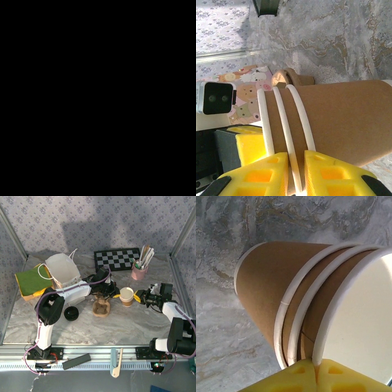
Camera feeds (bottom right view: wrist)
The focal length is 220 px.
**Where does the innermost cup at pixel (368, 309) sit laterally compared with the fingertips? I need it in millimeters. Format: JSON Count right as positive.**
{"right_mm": 31}

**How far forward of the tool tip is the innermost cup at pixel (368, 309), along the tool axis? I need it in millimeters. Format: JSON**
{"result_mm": 43}

